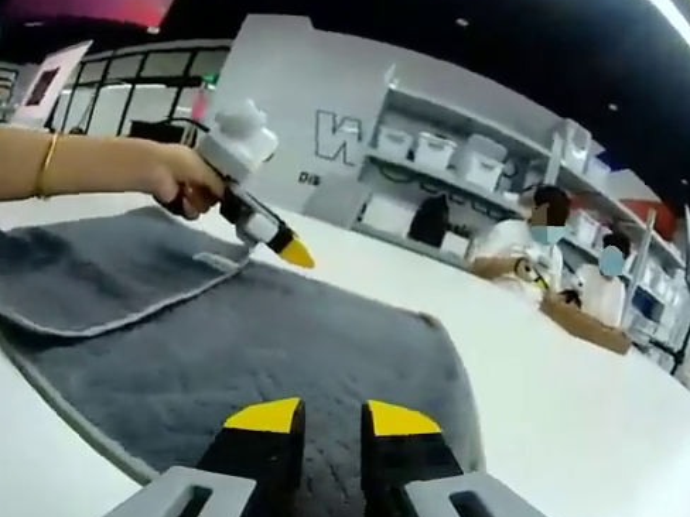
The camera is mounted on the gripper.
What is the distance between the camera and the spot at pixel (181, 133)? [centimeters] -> 281.9 centimeters.
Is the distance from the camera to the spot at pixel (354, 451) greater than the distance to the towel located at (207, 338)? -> No.
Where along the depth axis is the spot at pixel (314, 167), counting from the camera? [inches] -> 111.0 inches.
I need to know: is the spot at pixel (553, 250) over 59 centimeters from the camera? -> Yes.
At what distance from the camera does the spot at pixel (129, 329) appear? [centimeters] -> 15.8 centimeters.
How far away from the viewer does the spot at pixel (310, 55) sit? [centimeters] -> 257.0 centimeters.
